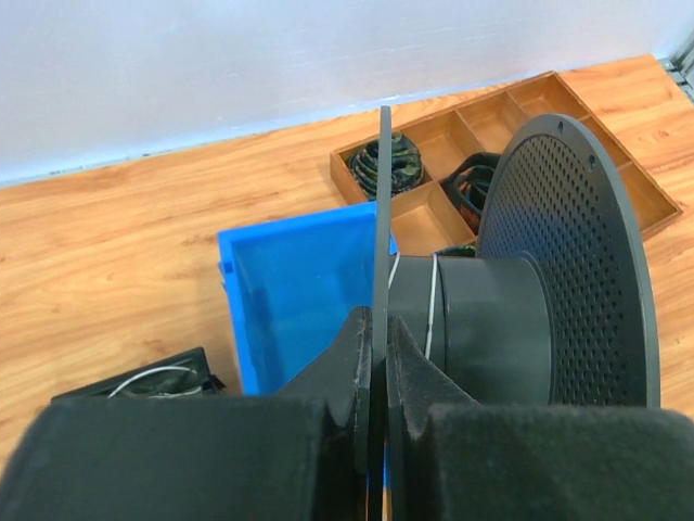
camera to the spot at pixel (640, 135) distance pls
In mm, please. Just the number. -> 651
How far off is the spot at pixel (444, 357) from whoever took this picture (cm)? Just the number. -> 16.3
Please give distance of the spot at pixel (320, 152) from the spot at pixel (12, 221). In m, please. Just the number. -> 0.355
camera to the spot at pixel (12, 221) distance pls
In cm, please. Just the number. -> 54.3
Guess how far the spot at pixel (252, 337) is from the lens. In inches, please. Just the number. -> 16.1
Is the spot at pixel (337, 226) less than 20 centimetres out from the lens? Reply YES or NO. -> NO.
